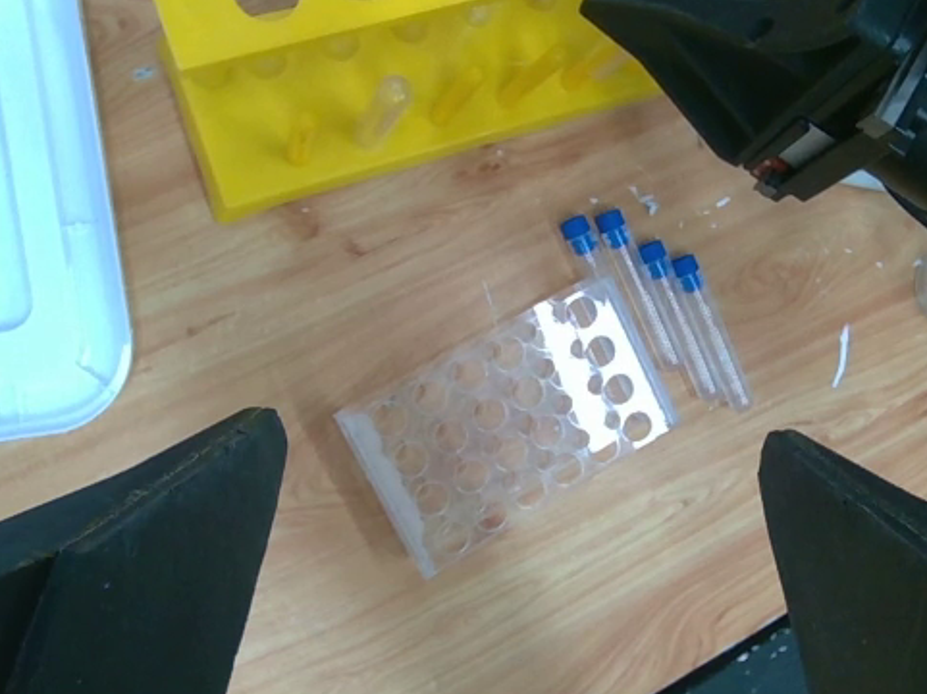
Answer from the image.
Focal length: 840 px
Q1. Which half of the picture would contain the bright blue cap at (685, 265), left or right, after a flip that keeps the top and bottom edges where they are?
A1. Left

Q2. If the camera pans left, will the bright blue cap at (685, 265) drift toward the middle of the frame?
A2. No

